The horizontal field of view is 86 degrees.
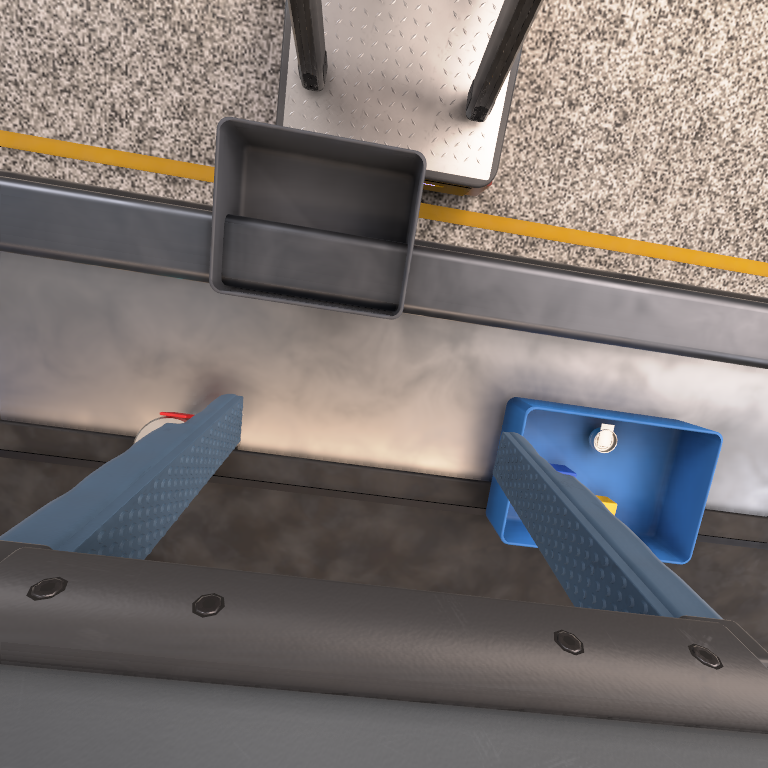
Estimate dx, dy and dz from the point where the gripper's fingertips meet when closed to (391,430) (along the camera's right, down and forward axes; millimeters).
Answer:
(14, 24, 237)

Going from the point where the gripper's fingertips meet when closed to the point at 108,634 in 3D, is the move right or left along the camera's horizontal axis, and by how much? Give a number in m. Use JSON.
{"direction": "left", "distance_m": 0.032}

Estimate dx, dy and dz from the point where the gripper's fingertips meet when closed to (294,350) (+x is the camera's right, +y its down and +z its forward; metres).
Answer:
(-0.085, -0.060, 0.212)

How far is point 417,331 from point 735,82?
1410 millimetres

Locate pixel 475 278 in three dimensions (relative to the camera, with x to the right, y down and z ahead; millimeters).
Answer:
(80, -92, 358)

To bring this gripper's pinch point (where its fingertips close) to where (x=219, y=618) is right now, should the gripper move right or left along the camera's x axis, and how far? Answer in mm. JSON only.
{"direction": "left", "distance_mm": 19}

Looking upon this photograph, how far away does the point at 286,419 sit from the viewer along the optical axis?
43.6 centimetres

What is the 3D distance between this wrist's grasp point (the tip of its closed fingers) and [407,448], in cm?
24.8

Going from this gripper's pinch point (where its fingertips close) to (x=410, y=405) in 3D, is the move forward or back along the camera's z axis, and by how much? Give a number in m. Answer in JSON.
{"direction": "forward", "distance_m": 0.230}

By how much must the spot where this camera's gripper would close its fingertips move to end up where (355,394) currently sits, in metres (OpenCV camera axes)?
(-0.024, -0.015, 0.225)

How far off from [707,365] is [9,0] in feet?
5.586

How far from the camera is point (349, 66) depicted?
927 millimetres

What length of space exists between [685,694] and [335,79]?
1.152 m

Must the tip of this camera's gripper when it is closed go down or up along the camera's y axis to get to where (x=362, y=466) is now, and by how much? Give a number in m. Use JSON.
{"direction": "down", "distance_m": 0.063}

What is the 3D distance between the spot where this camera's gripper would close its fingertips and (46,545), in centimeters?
13.8

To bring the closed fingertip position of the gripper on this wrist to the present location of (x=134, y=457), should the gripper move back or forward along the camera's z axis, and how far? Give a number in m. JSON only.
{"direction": "back", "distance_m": 0.081}

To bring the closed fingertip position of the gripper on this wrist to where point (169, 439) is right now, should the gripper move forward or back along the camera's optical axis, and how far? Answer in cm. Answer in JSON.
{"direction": "back", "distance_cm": 6.7}

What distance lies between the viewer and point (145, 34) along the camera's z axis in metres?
1.059

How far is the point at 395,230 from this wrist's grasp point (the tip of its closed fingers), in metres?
0.243

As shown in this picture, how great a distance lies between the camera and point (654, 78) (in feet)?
3.683
